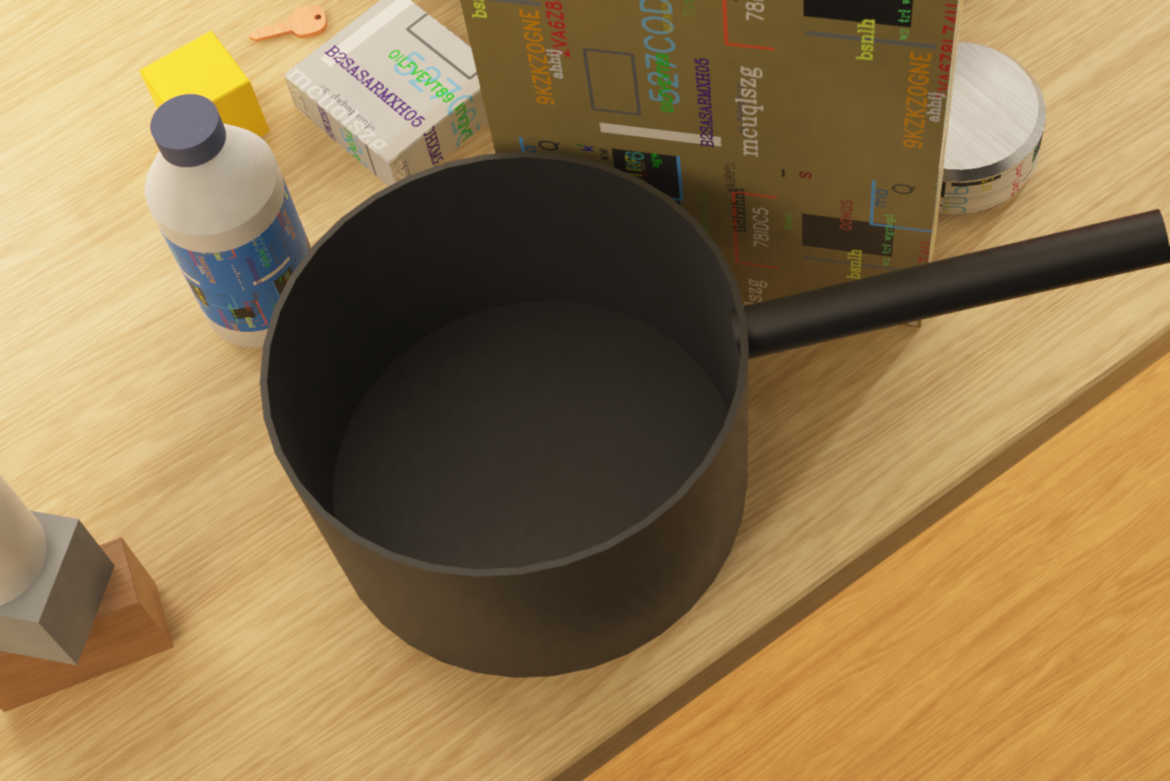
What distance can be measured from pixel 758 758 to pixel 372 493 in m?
0.788

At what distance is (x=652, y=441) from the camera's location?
851 mm

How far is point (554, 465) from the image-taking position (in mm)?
850

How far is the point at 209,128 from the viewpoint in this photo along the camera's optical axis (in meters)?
0.794

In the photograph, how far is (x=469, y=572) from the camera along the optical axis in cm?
70.5

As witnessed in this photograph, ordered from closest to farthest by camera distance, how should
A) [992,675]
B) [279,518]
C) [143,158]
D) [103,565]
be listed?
[103,565] < [279,518] < [143,158] < [992,675]

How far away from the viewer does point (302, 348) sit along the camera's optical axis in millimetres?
802

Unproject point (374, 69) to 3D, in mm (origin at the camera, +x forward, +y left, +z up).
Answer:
(946, 108, 164)

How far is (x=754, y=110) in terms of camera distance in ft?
2.479

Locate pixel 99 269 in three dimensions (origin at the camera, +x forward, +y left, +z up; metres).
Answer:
(0.935, 0.245, 0.061)

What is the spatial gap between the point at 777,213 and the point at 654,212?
0.193 feet

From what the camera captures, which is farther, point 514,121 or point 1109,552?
point 1109,552

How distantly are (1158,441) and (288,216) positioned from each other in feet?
3.443

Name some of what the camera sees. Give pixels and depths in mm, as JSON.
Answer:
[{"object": "key", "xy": [295, 25], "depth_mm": 998}, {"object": "pot", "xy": [562, 396], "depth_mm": 867}]

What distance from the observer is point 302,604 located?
832 millimetres

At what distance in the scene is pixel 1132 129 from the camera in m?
0.916

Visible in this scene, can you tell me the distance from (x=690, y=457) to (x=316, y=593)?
18.0cm

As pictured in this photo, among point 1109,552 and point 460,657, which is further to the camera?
point 1109,552
